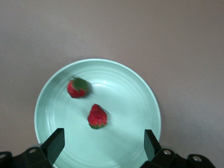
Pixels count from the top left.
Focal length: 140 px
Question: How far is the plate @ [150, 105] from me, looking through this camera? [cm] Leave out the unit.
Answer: 20.8

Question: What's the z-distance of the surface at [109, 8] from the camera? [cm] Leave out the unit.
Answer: 22.7

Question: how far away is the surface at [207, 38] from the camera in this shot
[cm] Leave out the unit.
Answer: 21.6

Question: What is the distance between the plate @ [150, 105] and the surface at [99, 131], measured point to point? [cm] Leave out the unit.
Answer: 9.7

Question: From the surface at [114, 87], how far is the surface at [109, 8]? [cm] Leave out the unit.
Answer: 13.3

